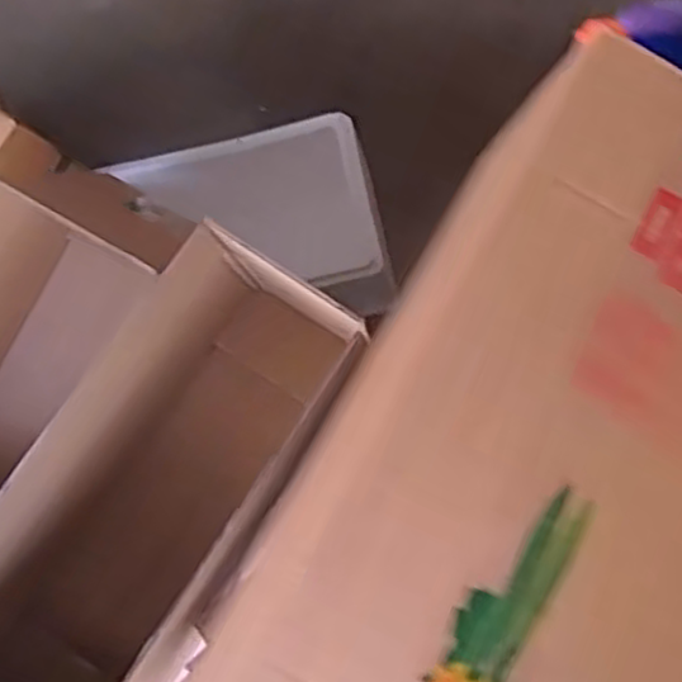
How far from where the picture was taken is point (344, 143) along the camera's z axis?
110.2 cm

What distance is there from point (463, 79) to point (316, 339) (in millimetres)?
556

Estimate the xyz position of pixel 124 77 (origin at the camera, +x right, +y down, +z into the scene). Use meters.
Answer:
(-0.319, -0.397, 1.349)

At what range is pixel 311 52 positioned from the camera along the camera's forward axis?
4.409 feet

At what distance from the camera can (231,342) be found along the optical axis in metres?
1.010

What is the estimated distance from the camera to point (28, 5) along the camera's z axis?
4.481ft

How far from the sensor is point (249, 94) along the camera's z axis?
1.340 meters

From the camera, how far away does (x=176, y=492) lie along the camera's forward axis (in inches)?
39.95

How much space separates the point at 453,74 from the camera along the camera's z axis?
1329 mm

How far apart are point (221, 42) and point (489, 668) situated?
3.856ft

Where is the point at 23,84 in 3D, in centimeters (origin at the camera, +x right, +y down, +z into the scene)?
(-45.8, -37.9, 133.6)

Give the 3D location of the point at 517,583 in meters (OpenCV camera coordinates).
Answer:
(0.074, 0.099, 0.374)

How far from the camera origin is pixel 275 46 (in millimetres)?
1349

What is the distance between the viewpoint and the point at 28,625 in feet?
3.145
